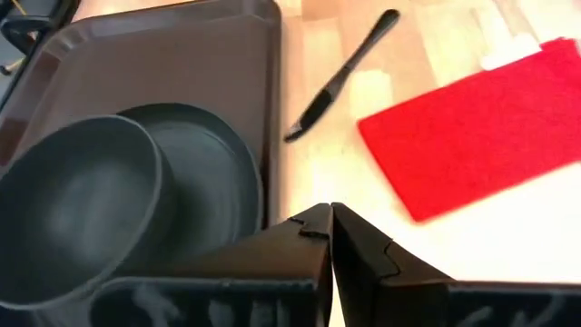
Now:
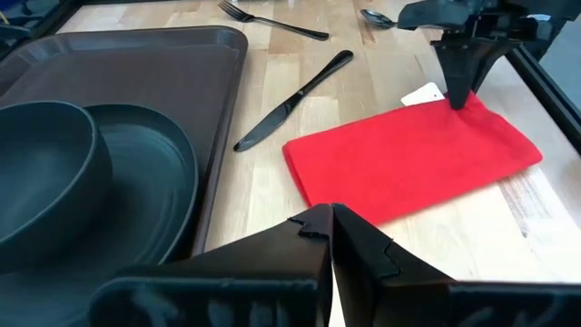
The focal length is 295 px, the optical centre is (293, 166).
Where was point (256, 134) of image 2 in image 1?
[305, 121]
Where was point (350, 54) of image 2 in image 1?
[396, 13]
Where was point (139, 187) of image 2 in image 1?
[199, 189]
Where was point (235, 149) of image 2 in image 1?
[286, 140]
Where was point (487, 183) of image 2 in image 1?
[570, 161]
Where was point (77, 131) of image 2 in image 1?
[133, 142]
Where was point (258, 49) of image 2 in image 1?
[291, 16]
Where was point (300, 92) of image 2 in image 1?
[347, 66]
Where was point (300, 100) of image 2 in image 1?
[347, 76]
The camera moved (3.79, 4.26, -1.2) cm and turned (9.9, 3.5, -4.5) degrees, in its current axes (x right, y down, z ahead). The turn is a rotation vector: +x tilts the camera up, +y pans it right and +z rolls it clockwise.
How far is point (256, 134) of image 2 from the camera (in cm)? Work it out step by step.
In image 1: (305, 121)
Lens distortion: small
With the camera's turn undone = (305, 121) rotated by (-9.9, -3.5, 4.5) degrees = (288, 173)
Parallax in y = 173 − 134 = 39 px
Pixels from centre = 173 − 166 = 7 px
Depth = (focal length × move down − pixels from centre × move ahead) ÷ parallax = (295 × 4.26 − 7 × (-1.2)) ÷ 39 = (1256.7 − (-8.4)) ÷ 39 = 1265.1 ÷ 39 = 32.4 cm
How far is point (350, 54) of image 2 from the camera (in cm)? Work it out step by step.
In image 1: (396, 13)
Lens distortion: small
With the camera's turn undone = (396, 13) rotated by (-9.9, -3.5, 4.5) degrees = (379, 82)
Parallax in x = 379 − 350 = 29 px
Pixels from centre = 379 − 293 = 86 px
Depth = (focal length × move right − pixels from centre × move ahead) ÷ parallax = (295 × 3.79 − 86 × (-1.2)) ÷ 29 = (1118.05 − (-103.2)) ÷ 29 = 1221.25 ÷ 29 = 42.1 cm
